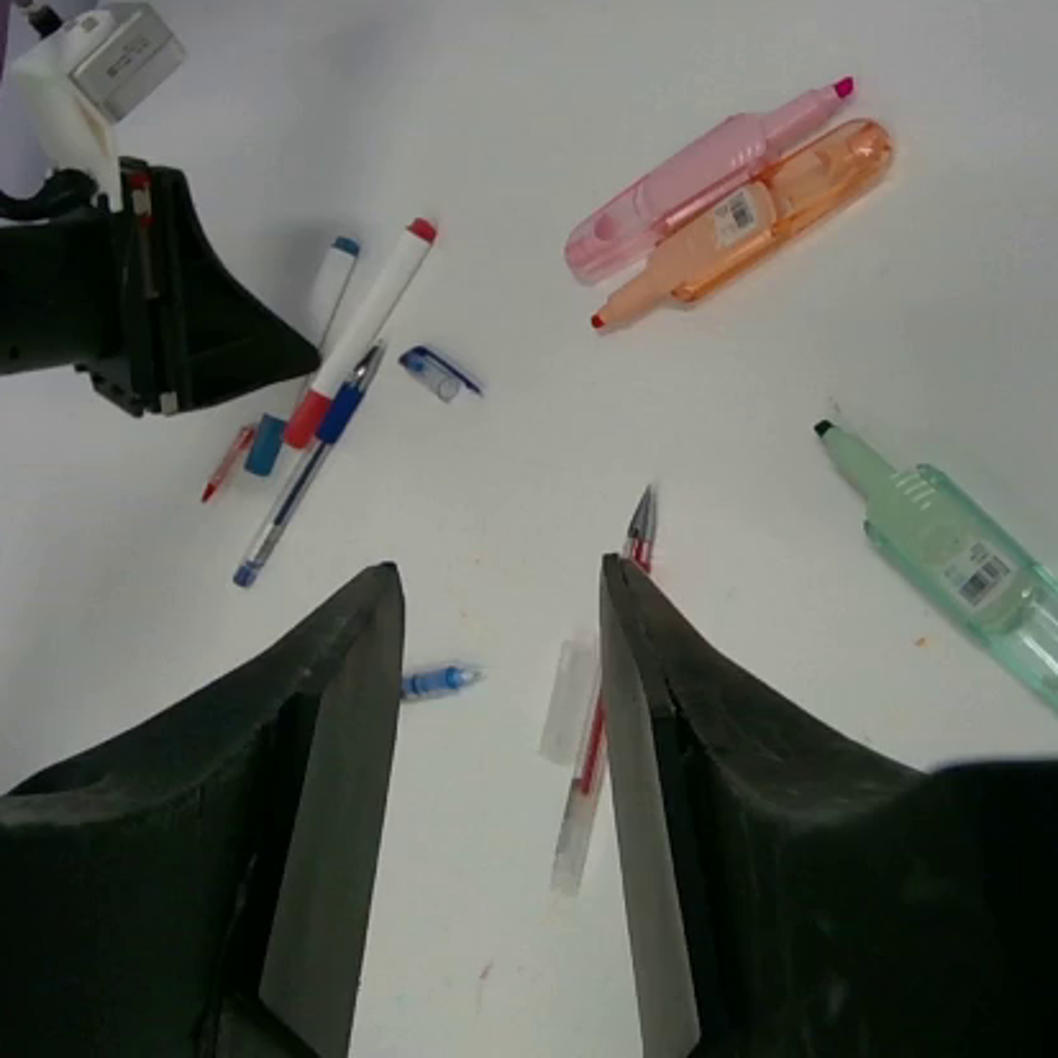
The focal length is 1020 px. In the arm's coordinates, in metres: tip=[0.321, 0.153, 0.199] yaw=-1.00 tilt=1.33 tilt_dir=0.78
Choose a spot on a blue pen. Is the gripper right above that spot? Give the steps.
Blue pen: pixel (352, 393)
Going straight down, the gripper lands at: (930, 698)
Error right in the image: about -0.230 m
Error up in the image: about 0.156 m
Image right, in the arm's axes = (cos(yaw), sin(yaw)) = (cos(-1.00), sin(-1.00)) = (0.540, -0.841)
Image up, in the arm's axes = (-sin(yaw), cos(yaw)) = (0.841, 0.540)
Move = error right * image right + error up * image up = -0.230 * (0.540, -0.841) + 0.156 * (0.841, 0.540) = (0.007, 0.278) m
New position = tip + move = (0.321, 0.153) + (0.007, 0.278) = (0.328, 0.431) m
Distance to move = sqrt(0.007^2 + 0.278^2) = 0.278 m
Lined up (within 0.02 m)? 0.278 >= 0.02, so no
